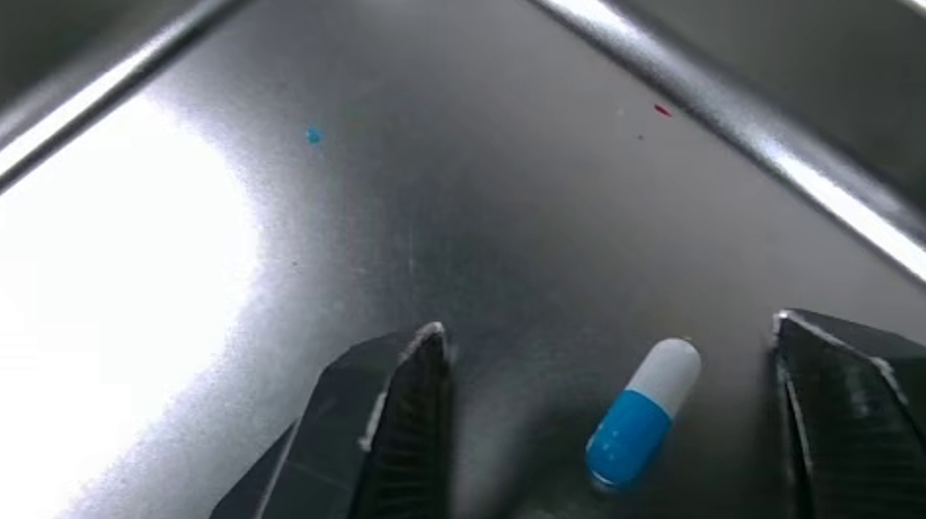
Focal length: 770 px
**Guess how far the blue-white capsule at x=626, y=441 is from the lens. Round it.**
10 cm

**Length of the blue-white capsule at x=626, y=441? Round it.**
2 cm

